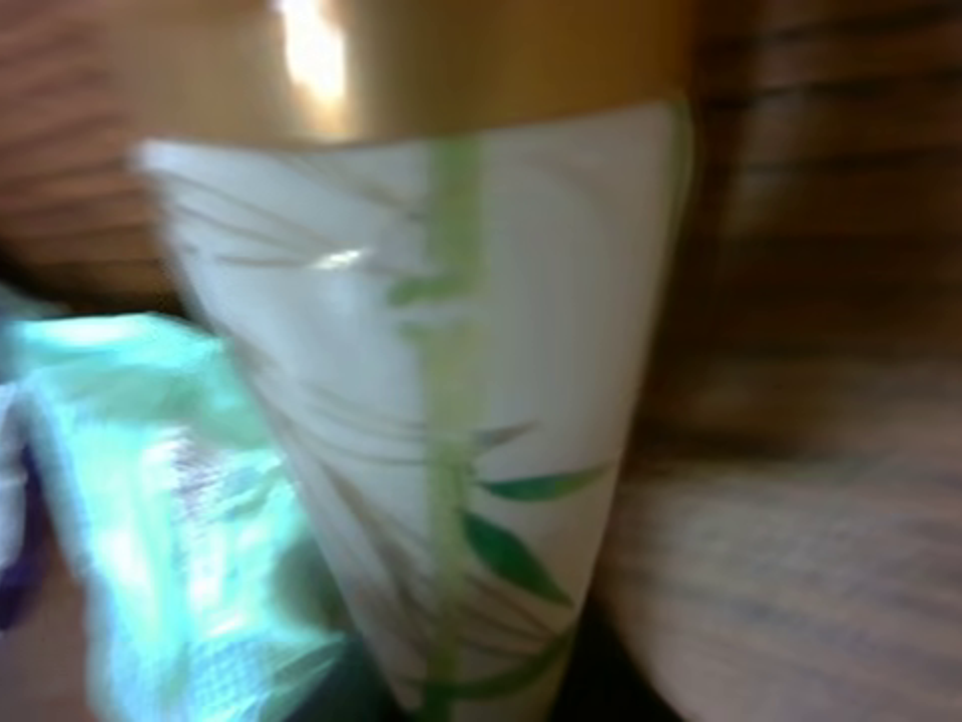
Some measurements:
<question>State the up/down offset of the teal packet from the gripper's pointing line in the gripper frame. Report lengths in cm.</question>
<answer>Down: 2 cm.</answer>
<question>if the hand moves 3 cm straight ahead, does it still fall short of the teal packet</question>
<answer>No.</answer>
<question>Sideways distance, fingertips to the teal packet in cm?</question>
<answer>Left: 5 cm.</answer>
